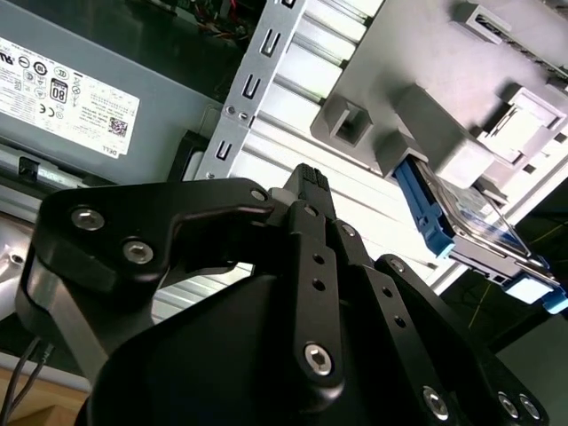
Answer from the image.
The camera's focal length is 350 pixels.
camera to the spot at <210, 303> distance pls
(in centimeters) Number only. 7.6
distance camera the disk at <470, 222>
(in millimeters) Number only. 263
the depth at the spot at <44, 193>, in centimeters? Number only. 21.5
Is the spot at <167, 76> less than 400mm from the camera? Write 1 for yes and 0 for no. 1
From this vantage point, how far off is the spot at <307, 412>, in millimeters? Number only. 61
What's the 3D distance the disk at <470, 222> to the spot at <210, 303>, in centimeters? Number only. 24.5
